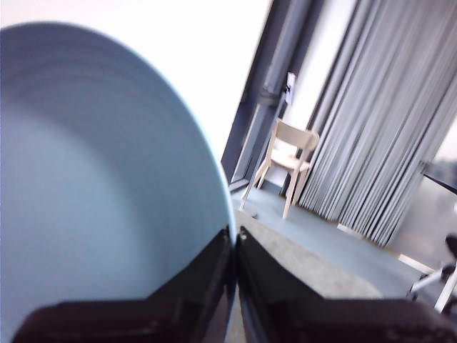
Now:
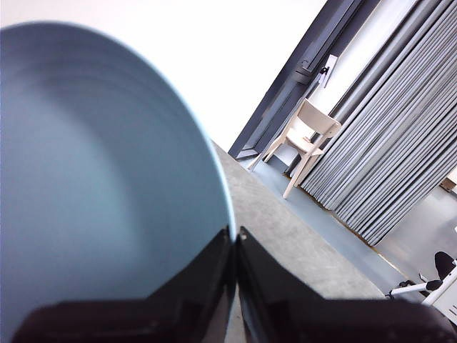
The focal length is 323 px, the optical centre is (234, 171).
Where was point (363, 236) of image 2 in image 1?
[372, 238]
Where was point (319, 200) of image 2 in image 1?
[320, 213]
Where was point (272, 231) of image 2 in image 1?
hidden
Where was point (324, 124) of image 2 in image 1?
[303, 139]
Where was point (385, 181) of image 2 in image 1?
[377, 178]
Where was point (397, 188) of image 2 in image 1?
[390, 183]
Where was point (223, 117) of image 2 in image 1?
hidden
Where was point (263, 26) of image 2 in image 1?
[209, 65]
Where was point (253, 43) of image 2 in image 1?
[205, 83]
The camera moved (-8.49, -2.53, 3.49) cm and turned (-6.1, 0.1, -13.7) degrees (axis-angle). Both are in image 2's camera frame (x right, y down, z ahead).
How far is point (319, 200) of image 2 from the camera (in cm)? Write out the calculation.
In image 1: (320, 213)
Lens distortion: small
With the camera's turn undone = (320, 213) rotated by (6.1, -0.1, 13.7) degrees = (310, 198)
Shift in x = 310 - 319 = -9 px, too small to triangulate
Depth by eye: about 342.4 cm
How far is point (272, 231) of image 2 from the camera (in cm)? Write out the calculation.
In image 1: hidden, so can't triangulate
Depth by eye: about 71.2 cm
